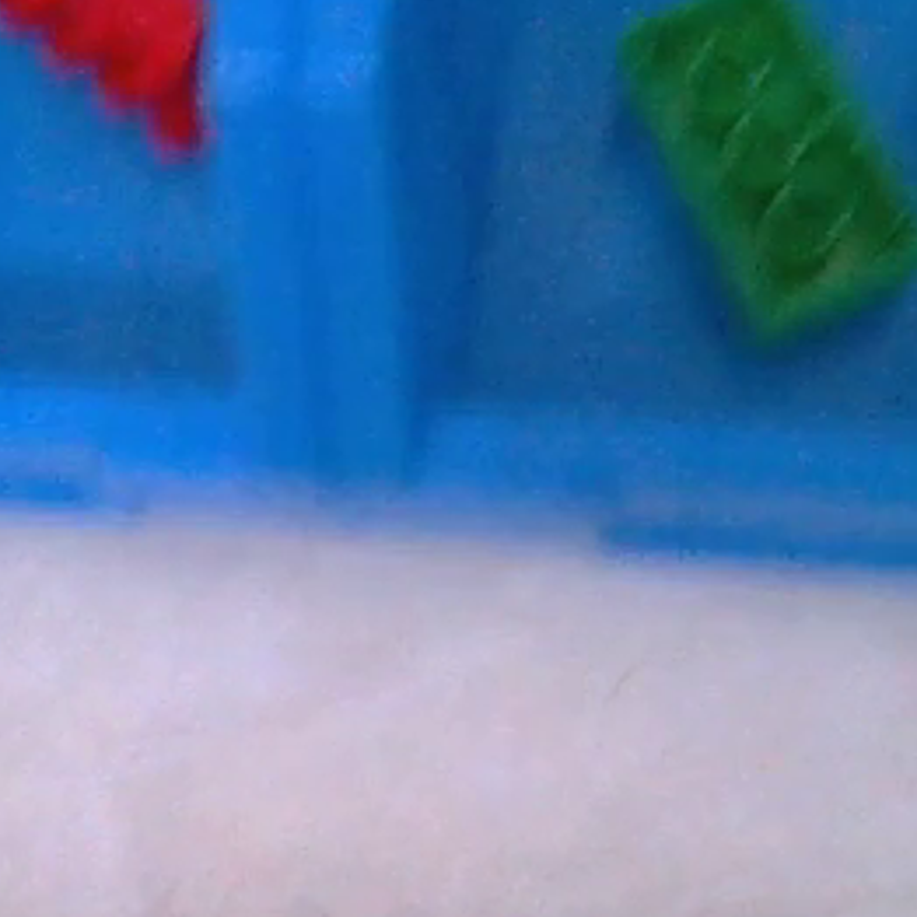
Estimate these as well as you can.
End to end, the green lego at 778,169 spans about 2.6 inches.
